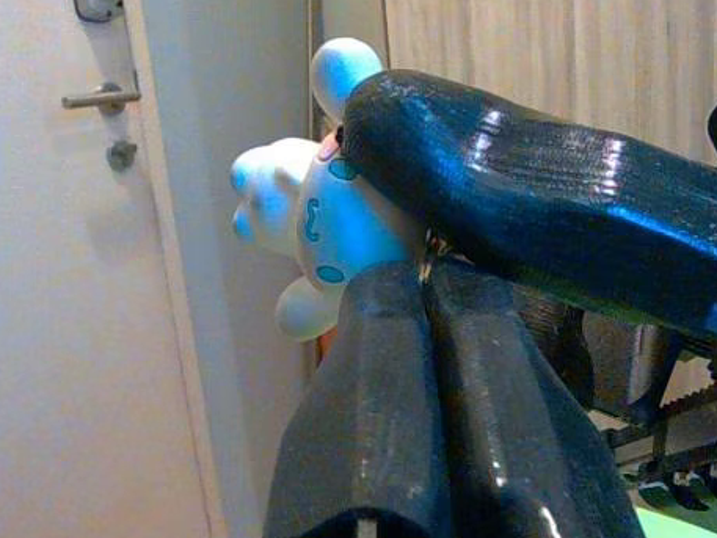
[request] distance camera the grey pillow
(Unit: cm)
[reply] I don't see the grey pillow anywhere in the frame.
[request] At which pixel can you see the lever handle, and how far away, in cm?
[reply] (96,98), 83.0 centimetres
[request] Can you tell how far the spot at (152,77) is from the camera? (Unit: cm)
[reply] About 89.2 centimetres from the camera.
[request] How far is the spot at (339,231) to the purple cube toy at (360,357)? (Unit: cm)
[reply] I can't spot any purple cube toy.
